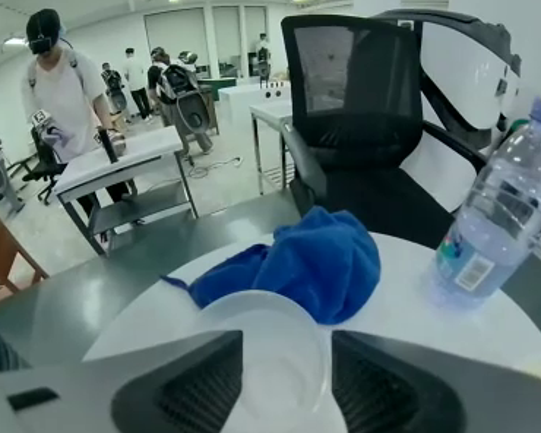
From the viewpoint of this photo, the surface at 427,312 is 17.1 cm away.
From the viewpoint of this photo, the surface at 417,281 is 19.7 cm away.
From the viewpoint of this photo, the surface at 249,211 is 148.3 cm away.
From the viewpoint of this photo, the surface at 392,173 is 76.1 cm away.
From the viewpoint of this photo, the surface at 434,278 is 17.1 cm away.
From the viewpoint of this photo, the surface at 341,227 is 21.0 cm away.
